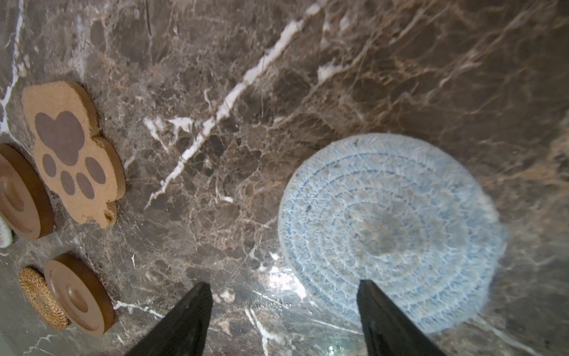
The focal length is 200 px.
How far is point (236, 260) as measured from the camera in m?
0.151

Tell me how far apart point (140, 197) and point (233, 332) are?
136 mm

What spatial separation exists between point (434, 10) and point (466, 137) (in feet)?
0.160

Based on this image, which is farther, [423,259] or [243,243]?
[243,243]

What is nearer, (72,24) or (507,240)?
(507,240)

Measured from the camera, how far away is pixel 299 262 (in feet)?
0.414

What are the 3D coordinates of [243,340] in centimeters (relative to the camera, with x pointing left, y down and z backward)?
(3.6, 13.2, -17.6)

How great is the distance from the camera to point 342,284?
0.396ft

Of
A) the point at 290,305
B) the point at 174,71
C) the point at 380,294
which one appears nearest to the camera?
the point at 380,294

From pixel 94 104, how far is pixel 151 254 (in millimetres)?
126

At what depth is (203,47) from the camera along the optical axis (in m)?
0.114

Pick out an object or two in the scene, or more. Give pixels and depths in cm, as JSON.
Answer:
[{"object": "blue-grey coaster", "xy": [386, 229], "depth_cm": 10.2}]

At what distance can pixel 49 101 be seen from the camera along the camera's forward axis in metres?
0.165

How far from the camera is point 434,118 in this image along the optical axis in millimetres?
87

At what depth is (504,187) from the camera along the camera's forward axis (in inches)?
3.39

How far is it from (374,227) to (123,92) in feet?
0.606

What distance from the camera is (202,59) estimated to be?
116 mm

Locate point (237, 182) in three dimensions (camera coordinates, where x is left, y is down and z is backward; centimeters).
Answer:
(3.0, 0.3, -13.1)
